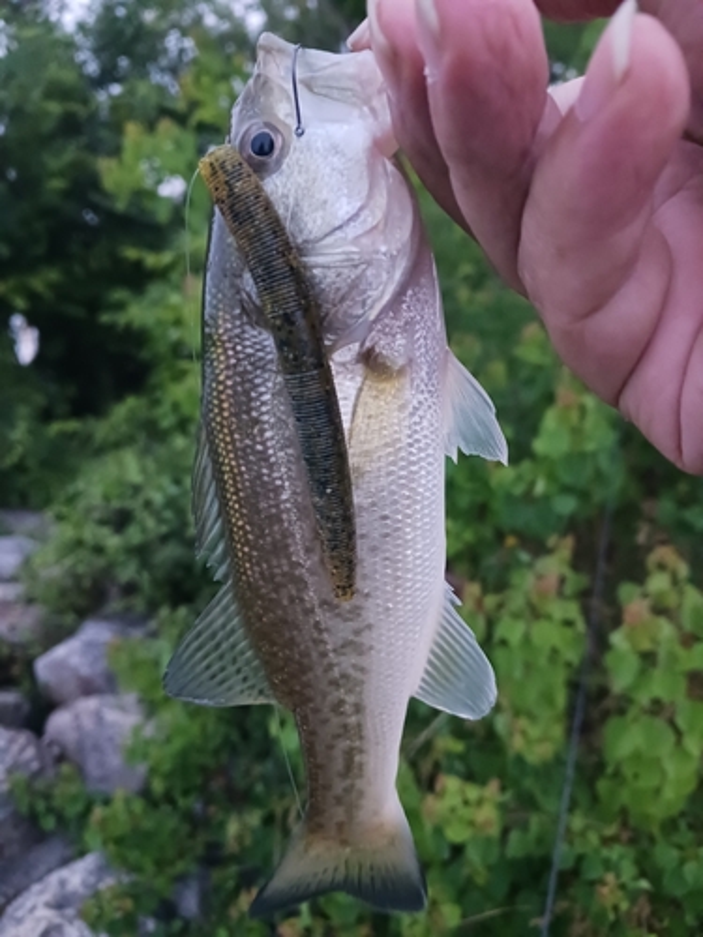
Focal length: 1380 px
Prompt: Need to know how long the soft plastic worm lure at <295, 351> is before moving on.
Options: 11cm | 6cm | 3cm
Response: 11cm

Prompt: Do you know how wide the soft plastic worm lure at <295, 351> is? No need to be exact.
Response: 1cm.

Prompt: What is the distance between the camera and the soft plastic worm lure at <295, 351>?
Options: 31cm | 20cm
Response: 31cm

